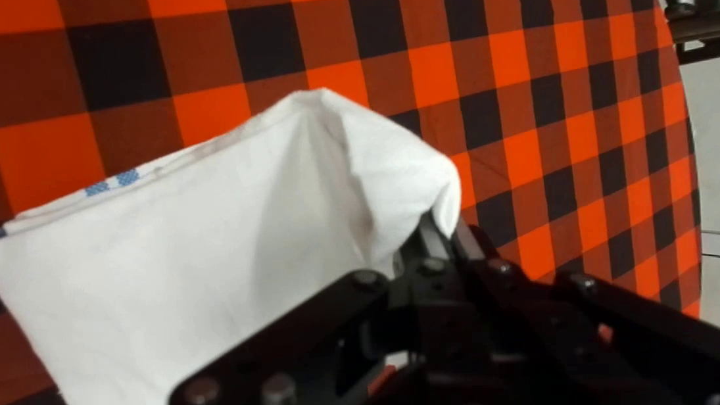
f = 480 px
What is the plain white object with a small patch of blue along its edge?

It is a folded cloth, like a towel.

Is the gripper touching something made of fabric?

Yes, it is.

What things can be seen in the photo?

A folded cloth, a checked tablecloth and a black gripper.

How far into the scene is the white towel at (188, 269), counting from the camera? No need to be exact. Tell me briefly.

It's roughly 0.24 metres from the lens.

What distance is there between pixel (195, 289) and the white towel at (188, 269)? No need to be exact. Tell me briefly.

approx 0.01 metres

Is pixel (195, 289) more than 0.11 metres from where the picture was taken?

Yes

